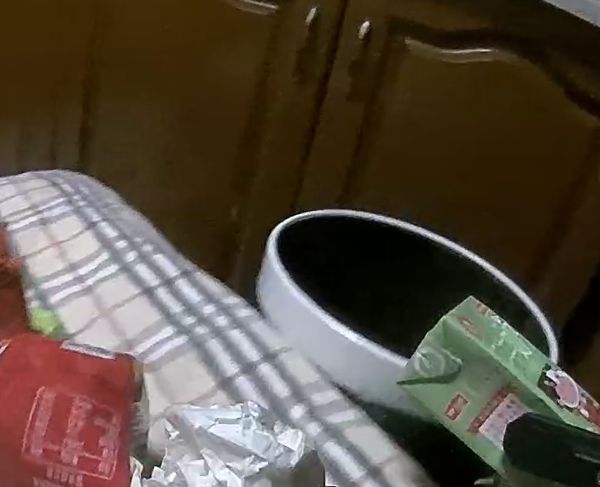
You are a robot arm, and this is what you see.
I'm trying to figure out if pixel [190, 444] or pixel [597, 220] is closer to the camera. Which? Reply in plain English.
Of pixel [190, 444] and pixel [597, 220], the camera is closer to pixel [190, 444].

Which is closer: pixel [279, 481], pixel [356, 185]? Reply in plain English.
Of pixel [356, 185] and pixel [279, 481], the one nearer the lens is pixel [279, 481].

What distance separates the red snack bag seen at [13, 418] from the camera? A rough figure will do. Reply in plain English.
The z-distance from the camera to the red snack bag seen at [13, 418] is 13 cm.

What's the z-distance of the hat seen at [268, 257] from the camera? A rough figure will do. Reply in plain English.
I can't find the hat in this picture.

